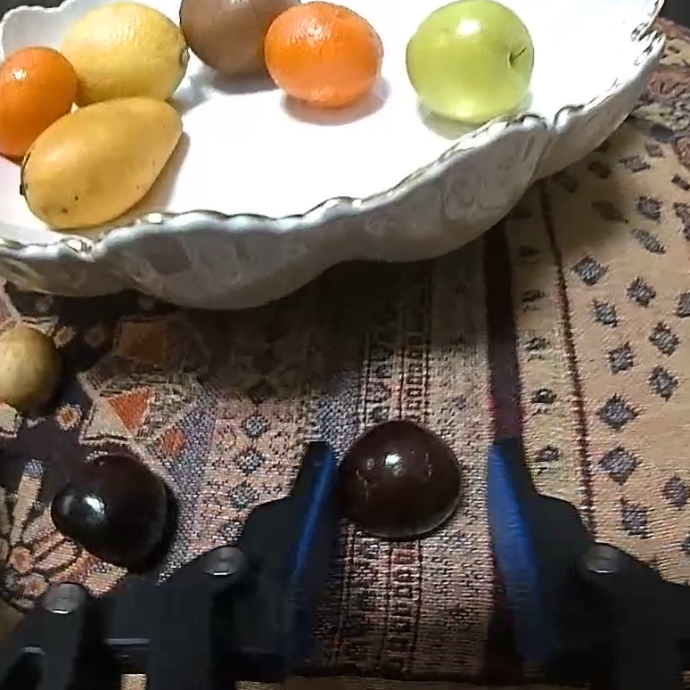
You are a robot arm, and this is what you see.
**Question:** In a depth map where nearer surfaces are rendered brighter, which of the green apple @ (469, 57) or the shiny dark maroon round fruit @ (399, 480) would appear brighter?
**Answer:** the shiny dark maroon round fruit

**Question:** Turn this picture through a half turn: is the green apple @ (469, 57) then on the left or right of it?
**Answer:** left

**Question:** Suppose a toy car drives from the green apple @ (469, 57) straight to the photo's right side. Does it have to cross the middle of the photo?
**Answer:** no

